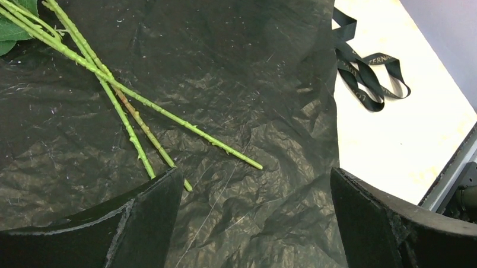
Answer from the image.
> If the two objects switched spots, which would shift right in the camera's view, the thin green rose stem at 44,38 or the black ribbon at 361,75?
the thin green rose stem
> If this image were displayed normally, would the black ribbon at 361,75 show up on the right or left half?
right
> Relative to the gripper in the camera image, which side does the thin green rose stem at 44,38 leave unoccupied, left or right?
right
